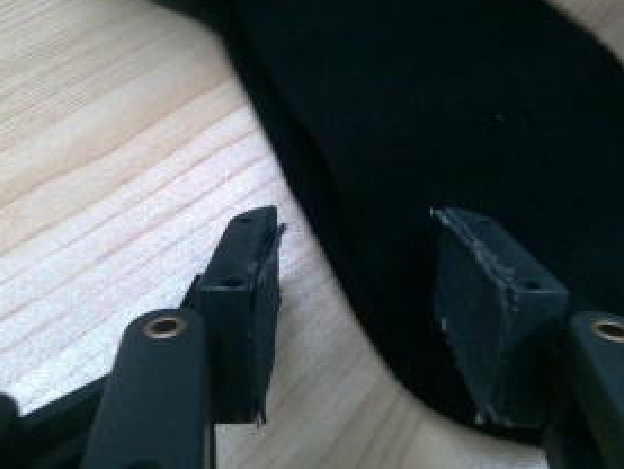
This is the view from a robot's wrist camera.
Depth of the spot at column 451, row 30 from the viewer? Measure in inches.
6.2in
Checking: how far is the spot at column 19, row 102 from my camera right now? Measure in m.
0.138m
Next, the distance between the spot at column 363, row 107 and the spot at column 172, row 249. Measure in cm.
6.1cm
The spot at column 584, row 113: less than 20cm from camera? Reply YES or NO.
YES
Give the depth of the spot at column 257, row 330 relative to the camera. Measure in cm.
7.4cm
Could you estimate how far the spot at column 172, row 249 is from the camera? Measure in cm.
11.6cm
